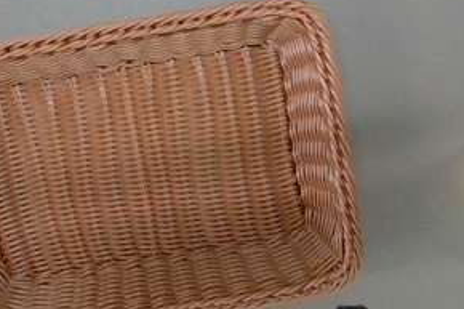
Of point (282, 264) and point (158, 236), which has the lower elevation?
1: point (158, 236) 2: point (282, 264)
1
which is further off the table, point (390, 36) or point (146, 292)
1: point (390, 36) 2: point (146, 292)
2
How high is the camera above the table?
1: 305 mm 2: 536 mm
2
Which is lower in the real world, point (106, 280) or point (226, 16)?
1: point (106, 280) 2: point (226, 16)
1
